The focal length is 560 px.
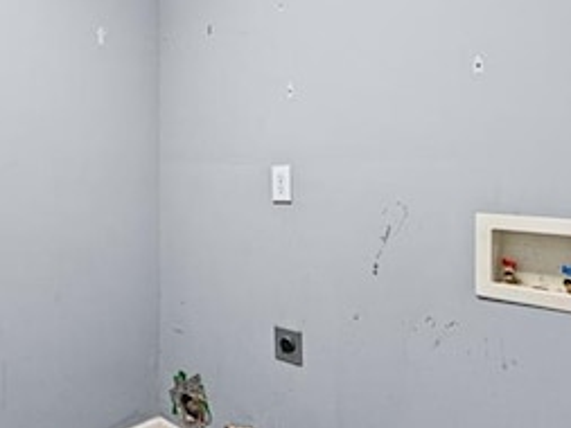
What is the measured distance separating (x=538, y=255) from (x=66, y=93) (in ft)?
4.94

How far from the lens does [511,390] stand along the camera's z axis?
1.39 m

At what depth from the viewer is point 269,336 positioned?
1.86m

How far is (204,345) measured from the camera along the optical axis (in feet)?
6.81

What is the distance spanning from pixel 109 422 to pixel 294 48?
1.51m

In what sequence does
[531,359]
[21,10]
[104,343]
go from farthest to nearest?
[104,343], [21,10], [531,359]

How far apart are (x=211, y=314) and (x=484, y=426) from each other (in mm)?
956

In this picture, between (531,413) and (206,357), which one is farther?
(206,357)

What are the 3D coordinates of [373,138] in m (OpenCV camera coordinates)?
(0.22, -0.21, 1.55)

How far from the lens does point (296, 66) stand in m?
1.70

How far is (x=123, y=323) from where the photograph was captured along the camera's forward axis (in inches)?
83.2

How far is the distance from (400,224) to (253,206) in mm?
529

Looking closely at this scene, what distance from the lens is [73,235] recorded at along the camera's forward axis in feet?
6.30

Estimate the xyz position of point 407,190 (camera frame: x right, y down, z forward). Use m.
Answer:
(0.29, -0.07, 1.50)

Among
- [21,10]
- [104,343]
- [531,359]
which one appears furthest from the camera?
[104,343]

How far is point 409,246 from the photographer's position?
151 centimetres

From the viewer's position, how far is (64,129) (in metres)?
1.87

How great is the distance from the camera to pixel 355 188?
5.26 feet

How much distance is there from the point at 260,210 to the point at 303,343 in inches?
17.0

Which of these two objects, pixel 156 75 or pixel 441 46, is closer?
pixel 441 46

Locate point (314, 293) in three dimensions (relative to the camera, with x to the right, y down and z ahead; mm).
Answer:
(67, 231, 1726)

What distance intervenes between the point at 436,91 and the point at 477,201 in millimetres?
284

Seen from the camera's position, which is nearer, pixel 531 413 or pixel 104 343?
pixel 531 413
